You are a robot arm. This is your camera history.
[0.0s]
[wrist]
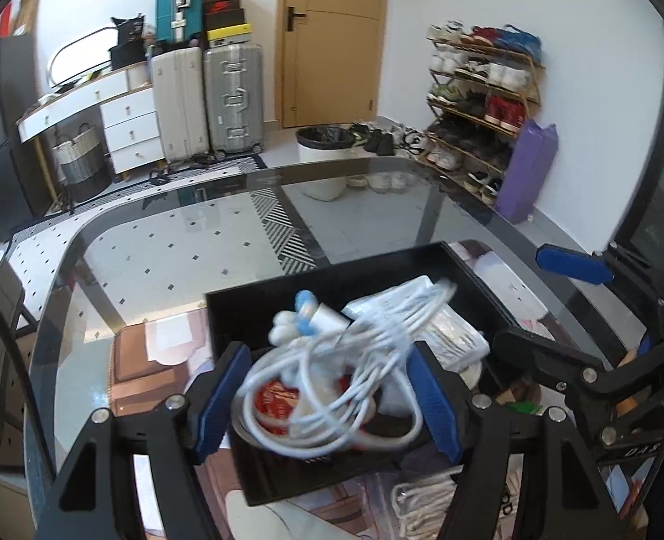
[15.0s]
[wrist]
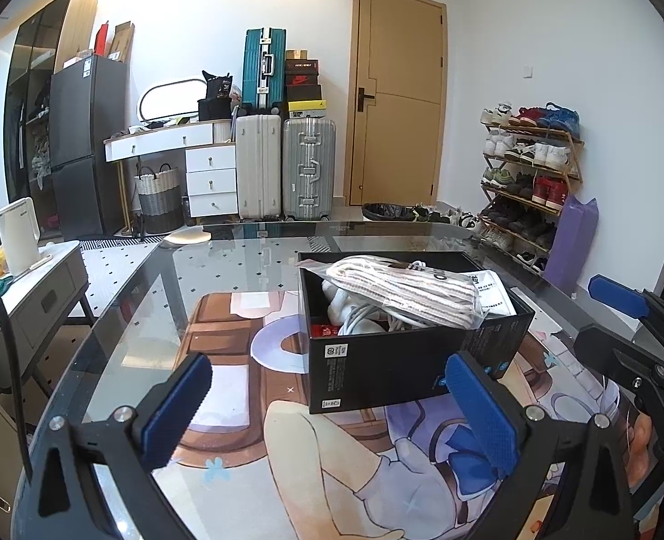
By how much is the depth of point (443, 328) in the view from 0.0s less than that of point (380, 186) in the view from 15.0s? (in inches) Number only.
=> 88.9
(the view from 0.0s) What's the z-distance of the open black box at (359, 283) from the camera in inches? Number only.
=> 7.6
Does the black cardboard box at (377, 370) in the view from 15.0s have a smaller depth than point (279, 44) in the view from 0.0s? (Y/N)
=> Y
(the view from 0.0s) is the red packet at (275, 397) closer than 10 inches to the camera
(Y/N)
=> Y
